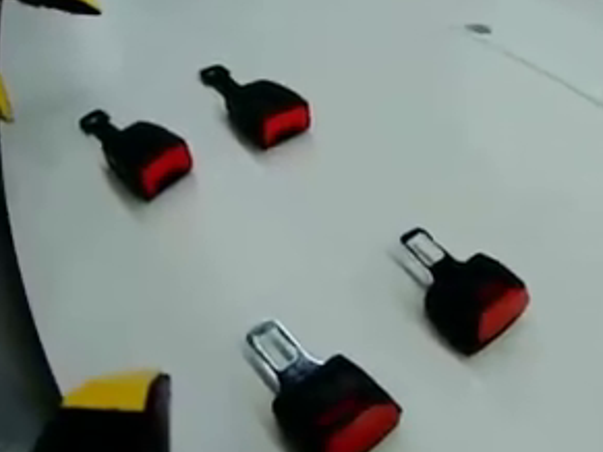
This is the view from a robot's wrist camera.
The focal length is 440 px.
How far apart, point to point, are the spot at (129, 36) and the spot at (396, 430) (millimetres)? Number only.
557
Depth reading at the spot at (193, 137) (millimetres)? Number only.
368
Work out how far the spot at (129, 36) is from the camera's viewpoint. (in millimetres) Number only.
525
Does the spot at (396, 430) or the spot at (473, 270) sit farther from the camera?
spot at (473, 270)
